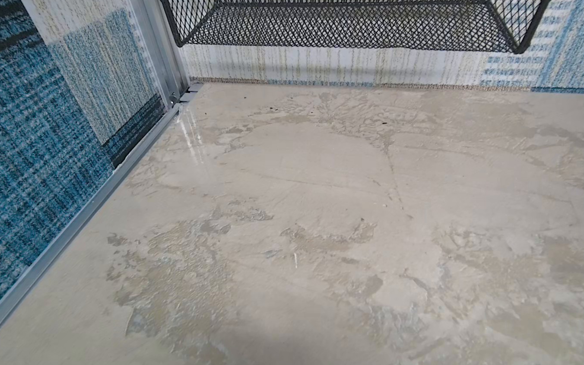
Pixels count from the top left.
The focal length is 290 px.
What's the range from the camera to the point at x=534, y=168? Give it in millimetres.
Roughly 265 mm.

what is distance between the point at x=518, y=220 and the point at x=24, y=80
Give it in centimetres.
Roughly 43.7 cm.

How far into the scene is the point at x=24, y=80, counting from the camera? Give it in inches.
Roughly 10.6 in.

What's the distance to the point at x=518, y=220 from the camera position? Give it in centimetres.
Roughly 22.4 cm.

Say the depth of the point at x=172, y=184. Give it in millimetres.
Roughly 279 mm.

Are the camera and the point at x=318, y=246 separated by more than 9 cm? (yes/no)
Yes.

